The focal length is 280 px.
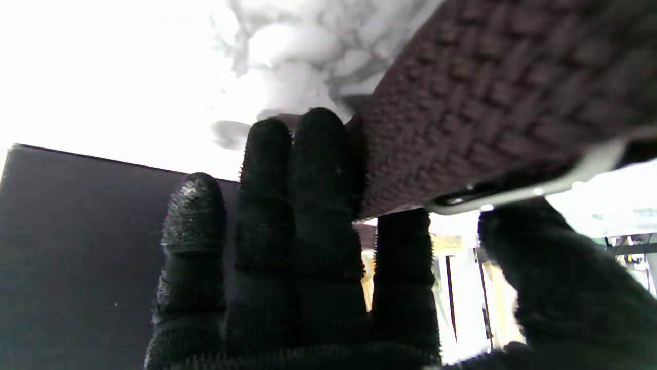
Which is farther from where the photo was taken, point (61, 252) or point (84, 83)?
point (61, 252)

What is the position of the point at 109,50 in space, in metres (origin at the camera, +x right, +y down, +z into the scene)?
(-0.053, -0.034, 0.069)

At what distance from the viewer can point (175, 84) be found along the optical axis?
83mm

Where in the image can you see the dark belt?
(487, 97)

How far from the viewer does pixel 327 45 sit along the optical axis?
0.232 ft

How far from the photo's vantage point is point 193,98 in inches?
3.57

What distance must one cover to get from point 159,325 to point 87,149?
3.47 inches

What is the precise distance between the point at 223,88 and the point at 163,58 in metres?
0.017

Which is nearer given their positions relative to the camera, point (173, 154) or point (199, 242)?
point (199, 242)

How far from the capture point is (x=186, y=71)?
0.255 ft

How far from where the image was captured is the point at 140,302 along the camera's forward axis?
5.08 inches

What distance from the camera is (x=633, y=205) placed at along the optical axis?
0.304 m

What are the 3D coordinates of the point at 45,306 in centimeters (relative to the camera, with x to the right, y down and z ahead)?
(-11.0, 4.7, 10.9)

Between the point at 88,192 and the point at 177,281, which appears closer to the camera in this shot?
the point at 177,281

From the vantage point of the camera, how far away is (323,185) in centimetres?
7.2

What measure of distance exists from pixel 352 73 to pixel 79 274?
13.7 centimetres

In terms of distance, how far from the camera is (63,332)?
0.111 meters

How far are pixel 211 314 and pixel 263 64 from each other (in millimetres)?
79
